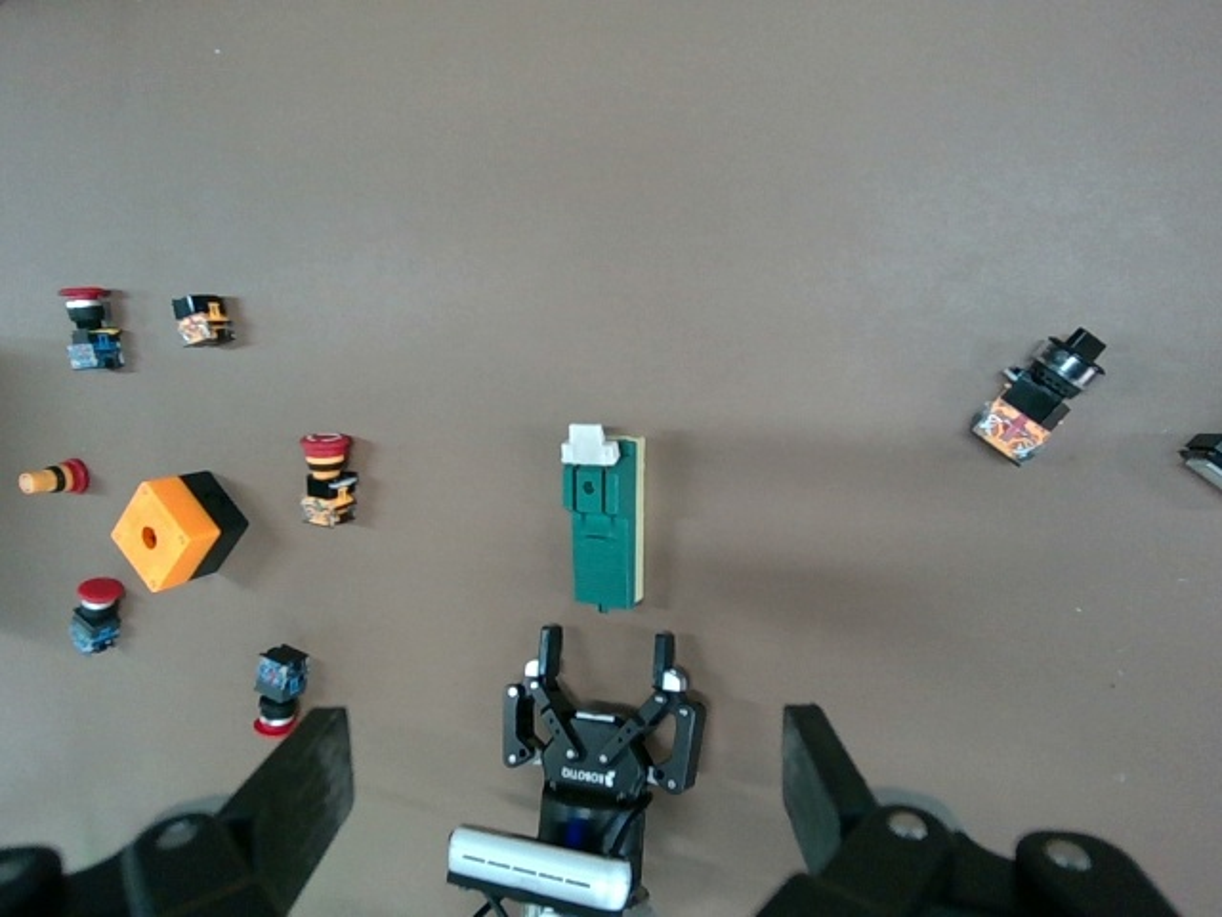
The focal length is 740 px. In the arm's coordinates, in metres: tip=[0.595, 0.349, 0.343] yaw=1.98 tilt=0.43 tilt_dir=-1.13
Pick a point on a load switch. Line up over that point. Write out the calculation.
Load switch: pixel (608, 526)
Going straight down, the gripper lands at: (821, 485)
Offset right in the image ≈ -0.136 m
Offset up in the image ≈ -0.029 m
Image right, in the arm's axes = (cos(yaw), sin(yaw)) = (cos(1.98), sin(1.98)) = (-0.398, 0.917)
Image up, in the arm's axes = (-sin(yaw), cos(yaw)) = (-0.917, -0.398)
Move = offset right × image right + offset up × image up = -0.136 × (-0.398, 0.917) + (-0.029) × (-0.917, -0.398) = (0.081, -0.113) m
Target = tip + move = (0.595, 0.349) + (0.081, -0.113) = (0.676, 0.236) m
Length of the move = √(0.081² + (-0.113)²) = 0.139 m
Lined up already (within 0.02 m)? 0.139 ≥ 0.02, so no
